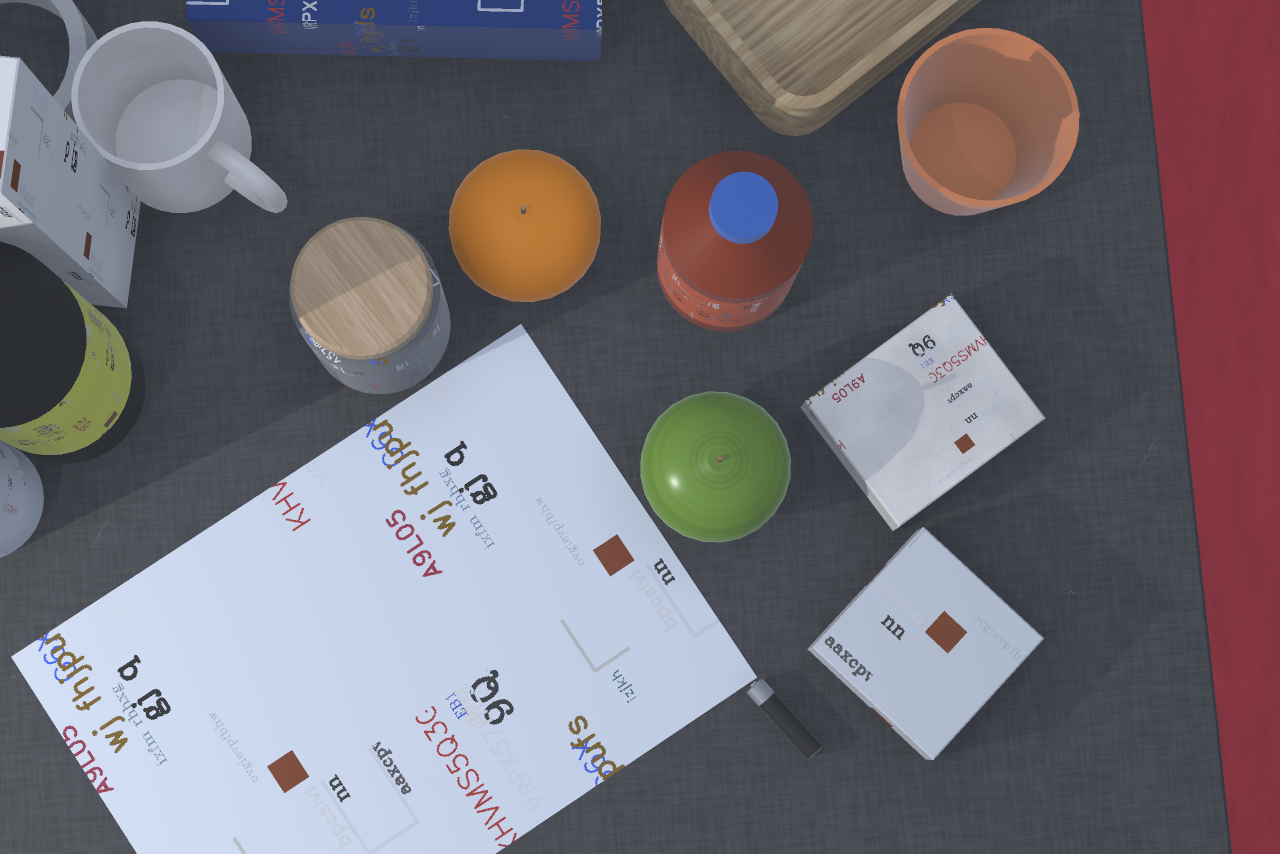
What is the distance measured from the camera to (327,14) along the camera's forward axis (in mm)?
1206

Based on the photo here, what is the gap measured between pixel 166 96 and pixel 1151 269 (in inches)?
19.68

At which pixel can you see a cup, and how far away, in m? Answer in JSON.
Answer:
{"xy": [985, 121], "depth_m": 1.265}

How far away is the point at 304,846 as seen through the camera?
4.000 feet

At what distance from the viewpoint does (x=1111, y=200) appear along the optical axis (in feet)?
4.15

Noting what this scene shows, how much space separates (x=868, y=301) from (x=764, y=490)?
0.13 m

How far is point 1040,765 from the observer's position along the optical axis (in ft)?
4.04

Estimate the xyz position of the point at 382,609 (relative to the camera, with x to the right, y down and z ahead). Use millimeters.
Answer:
(-126, 89, 1233)

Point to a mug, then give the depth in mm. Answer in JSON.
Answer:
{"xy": [164, 114], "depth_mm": 1255}

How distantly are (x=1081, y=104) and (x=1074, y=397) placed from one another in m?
0.15

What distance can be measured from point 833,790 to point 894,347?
21.8cm

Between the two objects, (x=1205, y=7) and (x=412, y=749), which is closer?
(x=412, y=749)

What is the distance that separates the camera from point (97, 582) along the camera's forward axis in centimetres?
123.2

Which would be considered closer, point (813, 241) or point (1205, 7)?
point (813, 241)

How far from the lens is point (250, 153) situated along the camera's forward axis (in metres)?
1.26

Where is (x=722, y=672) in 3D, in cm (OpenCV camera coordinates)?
(4.0, 12.0, 123.4)

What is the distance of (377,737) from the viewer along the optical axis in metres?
1.23

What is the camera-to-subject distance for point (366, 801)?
4.010 ft

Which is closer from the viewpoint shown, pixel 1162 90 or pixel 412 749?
pixel 412 749
